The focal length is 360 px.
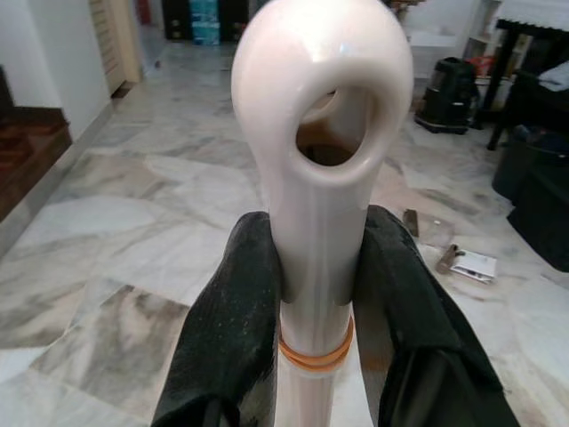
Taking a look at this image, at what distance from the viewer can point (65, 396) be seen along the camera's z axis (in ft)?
2.651

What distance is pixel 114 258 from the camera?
1146 mm

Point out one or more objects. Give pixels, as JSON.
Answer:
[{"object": "cream plastic broom handle", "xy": [317, 159]}]

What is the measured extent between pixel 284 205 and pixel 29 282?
4.068 feet

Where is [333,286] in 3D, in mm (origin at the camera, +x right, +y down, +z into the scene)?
(11, 18, 88)

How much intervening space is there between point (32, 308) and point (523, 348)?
131.8 cm

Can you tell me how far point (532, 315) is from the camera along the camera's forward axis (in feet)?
3.456

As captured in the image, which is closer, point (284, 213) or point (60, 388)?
point (284, 213)

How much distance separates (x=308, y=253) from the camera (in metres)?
0.077

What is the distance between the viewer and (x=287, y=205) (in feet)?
0.232

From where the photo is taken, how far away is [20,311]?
3.170 ft

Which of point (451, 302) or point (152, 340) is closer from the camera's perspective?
point (451, 302)

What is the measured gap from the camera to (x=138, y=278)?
1.082m

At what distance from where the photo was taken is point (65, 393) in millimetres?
813

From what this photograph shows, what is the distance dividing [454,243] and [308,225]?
1.377 metres

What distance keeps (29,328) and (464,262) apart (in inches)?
50.78

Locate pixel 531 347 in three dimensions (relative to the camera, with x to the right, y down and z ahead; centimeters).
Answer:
(65.4, 35.8, 96.4)
